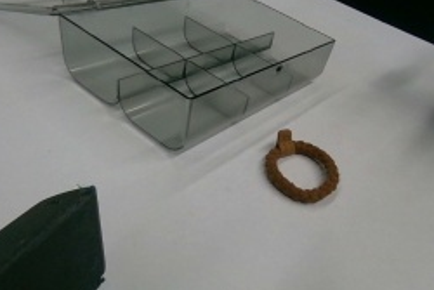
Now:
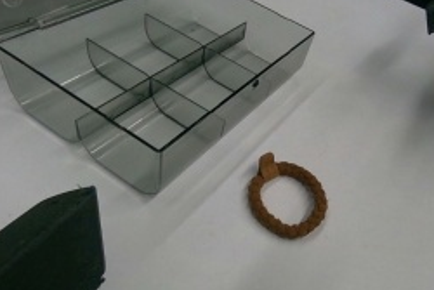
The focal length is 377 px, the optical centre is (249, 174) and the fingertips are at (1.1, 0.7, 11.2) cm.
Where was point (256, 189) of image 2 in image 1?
[273, 157]
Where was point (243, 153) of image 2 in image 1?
[264, 132]
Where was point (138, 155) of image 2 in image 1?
[170, 119]
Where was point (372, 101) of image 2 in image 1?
[386, 109]
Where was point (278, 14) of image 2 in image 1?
[302, 24]
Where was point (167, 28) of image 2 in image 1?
[203, 29]
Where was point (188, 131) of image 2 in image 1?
[217, 89]
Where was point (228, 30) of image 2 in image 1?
[257, 35]
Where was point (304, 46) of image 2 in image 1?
[325, 50]
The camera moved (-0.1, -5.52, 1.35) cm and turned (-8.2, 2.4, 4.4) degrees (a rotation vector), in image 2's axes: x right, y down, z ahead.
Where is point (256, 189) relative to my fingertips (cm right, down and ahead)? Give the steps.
Same point in image 1: (273, 157)
Lens distortion: small
Without the rotation = (273, 157) rotated by (8.2, -2.4, -4.4) degrees = (254, 101)
Shift in y = 101 - 189 = -88 px
Pixels from centre = 101 - 174 = -73 px
Depth = (focal length * move down - pixels from centre * move ahead) / shift = (377 * (-5.52) - (-73) * 1.35) / (-88) = (-2081.04 - (-98.55)) / (-88) = -1982.49 / (-88) = 22.5 cm
Right of the camera = (x - centre x) * depth / focal length = (256 - 249) * 22.5 / 377 = 0.4 cm
Down from the camera = (y - centre y) * depth / focal length = (189 - 174) * 22.5 / 377 = 0.9 cm
From the fingertips = (right, down, depth) - fingertips = (0.4, 0.9, 22.5) - (1.1, 0.7, 11.2) = (-0.7, 0.2, 11.3) cm
Between the fingers? no
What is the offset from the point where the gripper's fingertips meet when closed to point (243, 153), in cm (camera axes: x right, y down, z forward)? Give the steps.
Same point in image 1: (264, 132)
Lens distortion: small
Without the rotation = (264, 132) rotated by (8.2, -2.4, -4.4) degrees = (243, 76)
Shift in y = 76 - 153 = -77 px
Pixels from centre = 76 - 174 = -98 px
Depth = (focal length * move down - pixels from centre * move ahead) / shift = (377 * (-5.52) - (-98) * 1.35) / (-77) = (-2081.04 - (-132.3)) / (-77) = -1948.74 / (-77) = 25.3 cm
Right of the camera = (x - centre x) * depth / focal length = (243 - 249) * 25.3 / 377 = -0.4 cm
Down from the camera = (y - centre y) * depth / focal length = (153 - 174) * 25.3 / 377 = -1.4 cm
From the fingertips = (right, down, depth) - fingertips = (-0.4, -1.4, 25.3) - (1.1, 0.7, 11.2) = (-1.5, -2.1, 14.1) cm
Between the fingers? no
